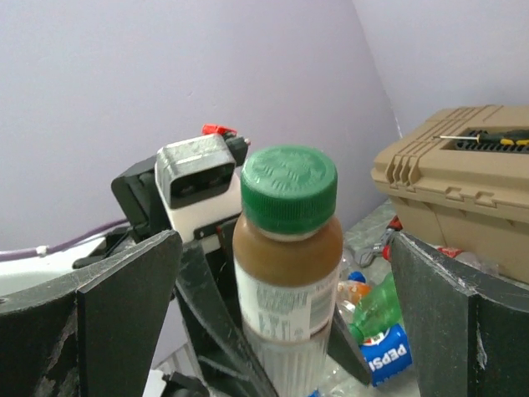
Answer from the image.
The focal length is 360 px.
Pushing the green cap at (x=289, y=173) over toward the green bottle at (x=378, y=309): right or left, camera view?
A) right B) left
A) right
Viewing this image upside down (turned, not mirrored), which side of the green cap at (x=289, y=173) is the green bottle at (x=378, y=309) on, left or right?
A) left B) right
A) left
Suppose a depth sensor's output is colored so far things are bright and near things are dark. Which of the green bottle at (x=378, y=309) or the green cap at (x=289, y=173) shows up brighter?
A) the green cap B) the green bottle
B) the green bottle
